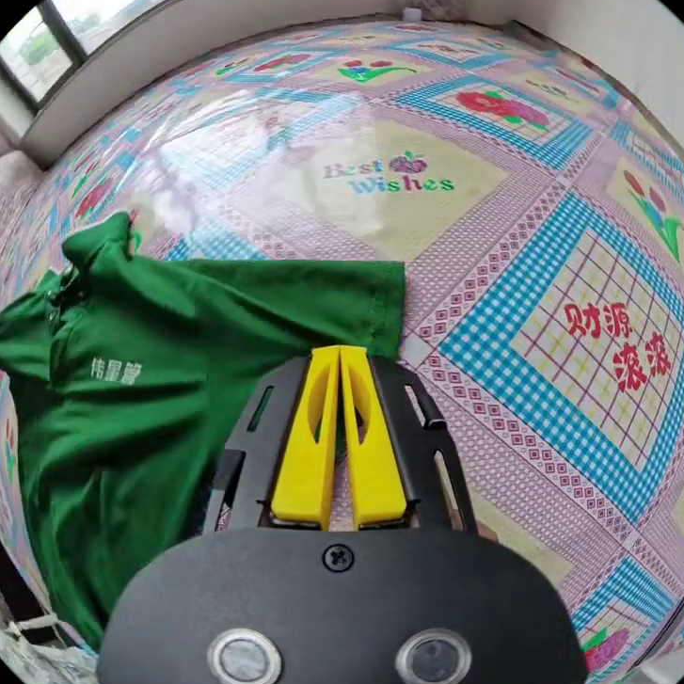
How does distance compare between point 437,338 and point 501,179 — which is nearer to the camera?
point 437,338

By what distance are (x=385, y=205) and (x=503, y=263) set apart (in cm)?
10.9

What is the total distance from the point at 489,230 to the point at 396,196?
0.280 feet

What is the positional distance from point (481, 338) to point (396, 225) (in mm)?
111

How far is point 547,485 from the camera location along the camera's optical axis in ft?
0.42

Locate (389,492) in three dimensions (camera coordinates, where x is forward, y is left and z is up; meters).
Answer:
(0.062, -0.012, -0.039)

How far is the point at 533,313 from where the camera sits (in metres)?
0.16

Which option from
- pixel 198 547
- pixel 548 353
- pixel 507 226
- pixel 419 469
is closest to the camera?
pixel 198 547

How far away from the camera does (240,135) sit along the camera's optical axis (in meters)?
0.29

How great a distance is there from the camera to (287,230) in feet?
0.72

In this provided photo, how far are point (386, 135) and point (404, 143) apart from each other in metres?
0.03

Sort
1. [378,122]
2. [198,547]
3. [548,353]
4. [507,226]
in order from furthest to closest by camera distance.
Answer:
[378,122], [507,226], [548,353], [198,547]

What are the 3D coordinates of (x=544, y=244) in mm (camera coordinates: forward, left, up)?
(177, -170, 85)

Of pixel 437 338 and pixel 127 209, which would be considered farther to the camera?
pixel 127 209

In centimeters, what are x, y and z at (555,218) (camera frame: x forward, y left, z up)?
(18.2, -19.6, 11.6)

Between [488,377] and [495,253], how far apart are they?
0.10m

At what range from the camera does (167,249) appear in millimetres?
245

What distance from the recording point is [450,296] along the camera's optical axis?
176 mm

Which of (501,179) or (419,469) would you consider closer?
(419,469)

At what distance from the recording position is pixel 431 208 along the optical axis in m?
0.20

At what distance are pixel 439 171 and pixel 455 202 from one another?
45 millimetres

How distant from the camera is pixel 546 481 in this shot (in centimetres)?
12.8

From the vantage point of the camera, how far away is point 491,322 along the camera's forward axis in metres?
0.17
